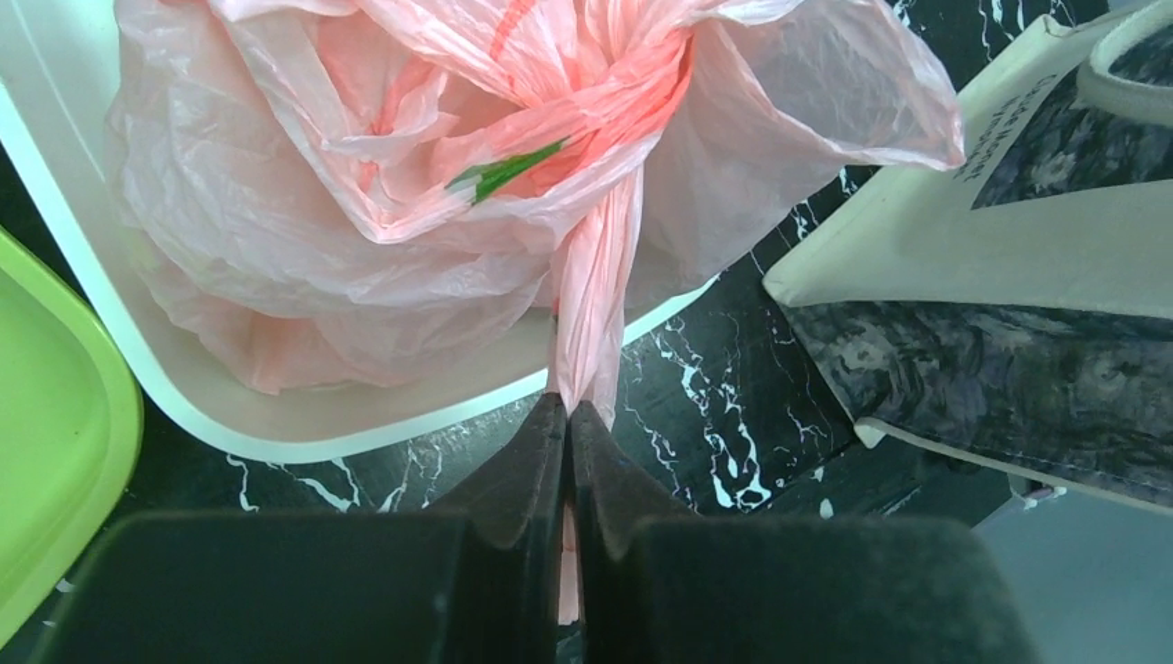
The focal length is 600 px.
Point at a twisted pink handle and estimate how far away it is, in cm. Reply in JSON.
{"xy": [598, 298], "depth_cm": 14.2}
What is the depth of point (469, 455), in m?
0.336
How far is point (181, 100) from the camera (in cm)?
13.8
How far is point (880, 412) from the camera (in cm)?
41.5
